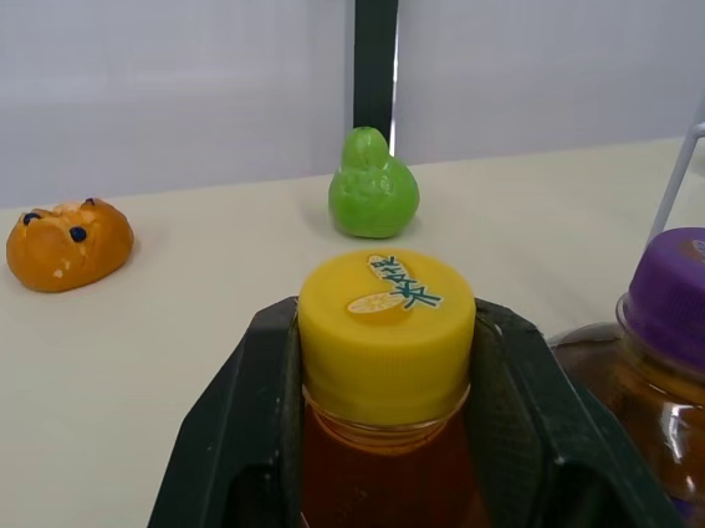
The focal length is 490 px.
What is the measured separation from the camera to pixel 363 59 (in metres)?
0.617

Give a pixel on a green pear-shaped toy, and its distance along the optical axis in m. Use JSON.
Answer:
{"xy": [372, 185], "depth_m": 0.383}

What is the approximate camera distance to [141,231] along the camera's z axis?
40.8 centimetres

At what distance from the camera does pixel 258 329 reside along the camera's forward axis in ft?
0.262

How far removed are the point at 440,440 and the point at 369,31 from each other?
60.8 cm

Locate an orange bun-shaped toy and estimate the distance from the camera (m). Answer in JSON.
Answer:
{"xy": [70, 242], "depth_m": 0.326}

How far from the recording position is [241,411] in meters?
0.063

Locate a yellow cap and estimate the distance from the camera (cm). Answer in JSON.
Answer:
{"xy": [387, 328], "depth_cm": 7.7}

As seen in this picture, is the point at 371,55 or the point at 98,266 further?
the point at 371,55

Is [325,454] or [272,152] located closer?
[325,454]

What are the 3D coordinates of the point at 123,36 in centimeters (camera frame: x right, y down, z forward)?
(-25.0, -24.9, 52.0)

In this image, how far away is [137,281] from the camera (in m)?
0.348

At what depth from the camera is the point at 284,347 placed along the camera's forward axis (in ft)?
0.245

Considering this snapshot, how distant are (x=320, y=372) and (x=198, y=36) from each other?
571 mm

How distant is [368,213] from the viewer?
38.8 centimetres

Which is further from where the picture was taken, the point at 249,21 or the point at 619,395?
the point at 249,21

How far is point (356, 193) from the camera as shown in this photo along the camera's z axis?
386 mm

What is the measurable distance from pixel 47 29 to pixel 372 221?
406 millimetres

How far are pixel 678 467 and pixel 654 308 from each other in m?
0.031

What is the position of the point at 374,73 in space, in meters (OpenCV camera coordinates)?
(0.029, -0.246, 0.632)
